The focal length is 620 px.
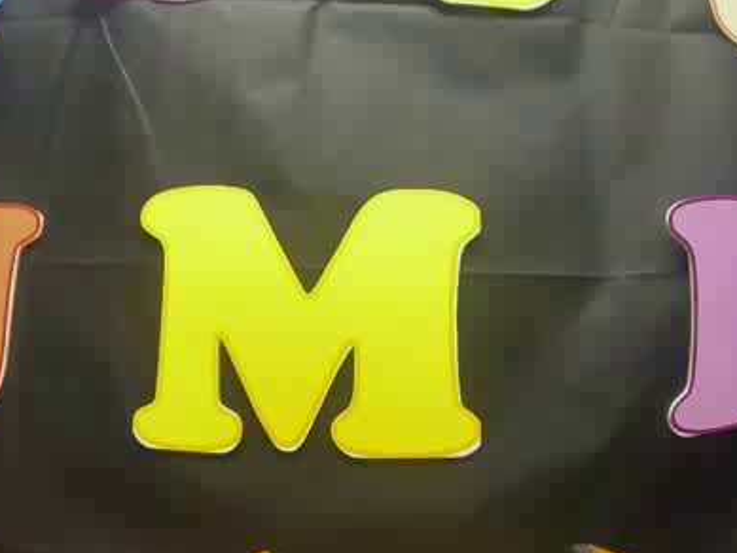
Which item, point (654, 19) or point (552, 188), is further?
point (654, 19)

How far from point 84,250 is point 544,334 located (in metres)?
0.49

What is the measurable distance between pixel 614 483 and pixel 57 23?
89.6 cm

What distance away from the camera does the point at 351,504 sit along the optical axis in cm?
55.4

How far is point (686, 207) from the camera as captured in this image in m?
0.59

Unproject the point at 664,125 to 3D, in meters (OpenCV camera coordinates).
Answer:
(0.345, -0.206, 0.634)

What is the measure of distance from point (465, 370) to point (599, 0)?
22.78 inches

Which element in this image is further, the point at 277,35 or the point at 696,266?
the point at 277,35

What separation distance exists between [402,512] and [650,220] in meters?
0.43

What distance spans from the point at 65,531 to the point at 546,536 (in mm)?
524

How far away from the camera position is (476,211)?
0.59 metres

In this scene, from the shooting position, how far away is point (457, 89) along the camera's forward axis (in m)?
0.64

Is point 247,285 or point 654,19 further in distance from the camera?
point 654,19

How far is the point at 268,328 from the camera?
1.881 ft

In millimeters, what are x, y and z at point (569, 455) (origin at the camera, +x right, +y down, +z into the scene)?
(196, 201, 549)

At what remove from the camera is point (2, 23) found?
62.4 cm

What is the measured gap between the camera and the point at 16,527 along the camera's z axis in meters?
0.55

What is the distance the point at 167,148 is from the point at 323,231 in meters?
0.21

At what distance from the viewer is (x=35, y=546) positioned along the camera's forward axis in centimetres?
55.4

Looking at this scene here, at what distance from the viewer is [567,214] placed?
59.4cm

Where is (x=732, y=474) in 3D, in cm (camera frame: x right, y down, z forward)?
(39.9, 25.1, 55.0)
